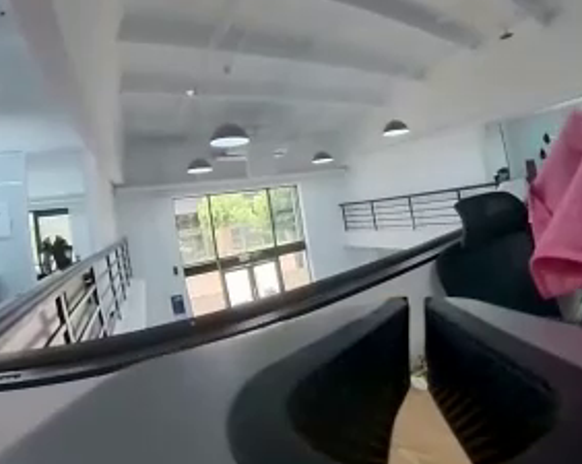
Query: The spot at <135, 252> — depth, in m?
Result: 7.089 m
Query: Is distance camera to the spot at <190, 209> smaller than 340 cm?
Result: nope
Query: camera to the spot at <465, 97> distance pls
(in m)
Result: 4.630 m
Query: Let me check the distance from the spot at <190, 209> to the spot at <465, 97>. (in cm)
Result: 623.7 cm
